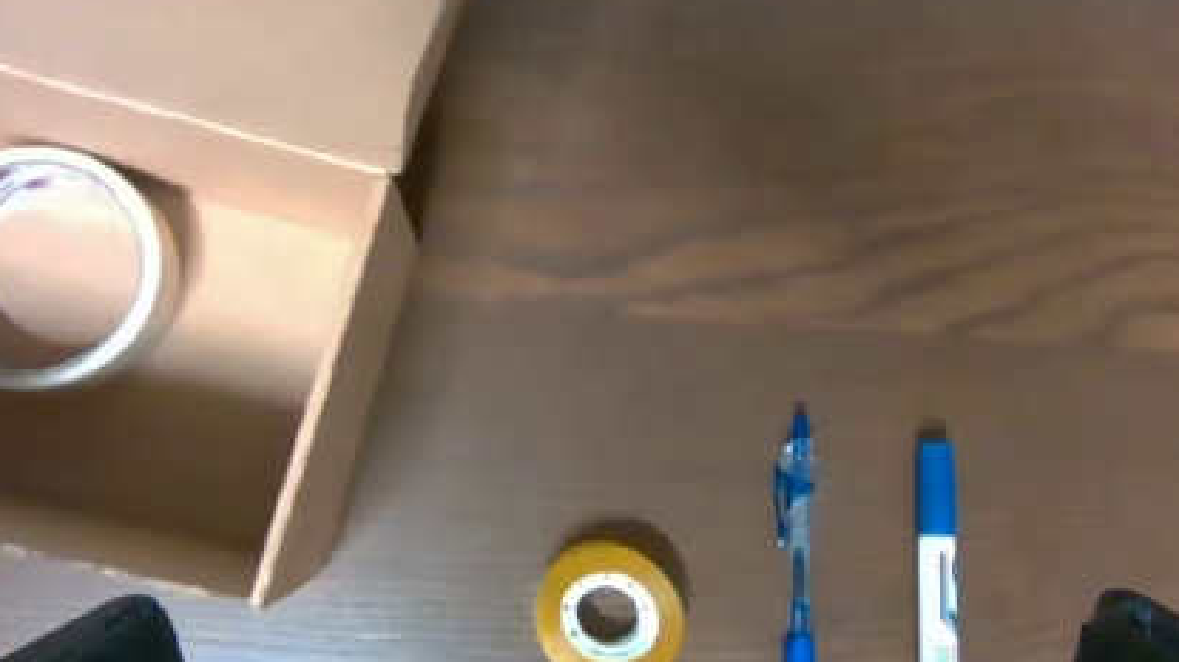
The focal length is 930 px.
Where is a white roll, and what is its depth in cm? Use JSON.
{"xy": [24, 169], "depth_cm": 34.1}
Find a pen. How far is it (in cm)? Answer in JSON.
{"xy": [794, 475], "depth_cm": 37.9}
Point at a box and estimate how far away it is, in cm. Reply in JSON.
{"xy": [163, 475], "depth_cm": 35.1}
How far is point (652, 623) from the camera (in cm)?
35.4
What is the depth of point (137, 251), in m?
0.361
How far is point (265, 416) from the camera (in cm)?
35.9
